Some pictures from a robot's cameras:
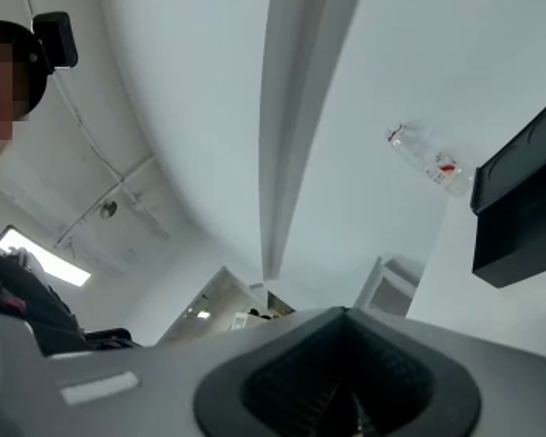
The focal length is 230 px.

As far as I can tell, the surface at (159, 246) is 3.6 m from the camera.
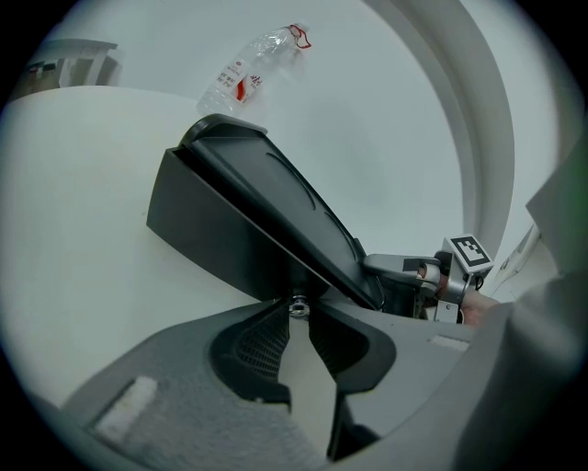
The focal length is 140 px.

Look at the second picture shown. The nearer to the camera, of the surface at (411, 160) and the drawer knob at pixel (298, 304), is the drawer knob at pixel (298, 304).
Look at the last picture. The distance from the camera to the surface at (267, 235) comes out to 0.1 m.
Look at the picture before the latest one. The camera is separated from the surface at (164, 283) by 3.4 m.
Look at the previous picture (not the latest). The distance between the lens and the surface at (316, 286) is 2.4 m.
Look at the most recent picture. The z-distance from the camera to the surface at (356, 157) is 0.3 m.
